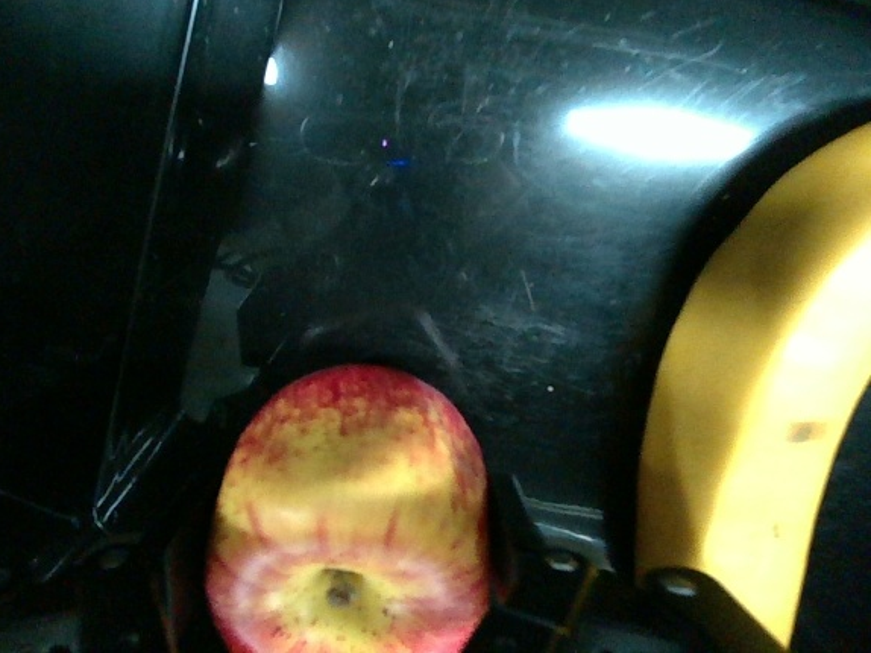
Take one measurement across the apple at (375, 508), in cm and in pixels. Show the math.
Real span ≈ 6.0 cm
Opposite edges: (216, 508), (484, 508)
Apparent span = 484 - 216 = 268 px
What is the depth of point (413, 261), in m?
0.169
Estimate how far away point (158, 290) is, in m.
0.173
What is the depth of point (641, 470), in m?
0.168
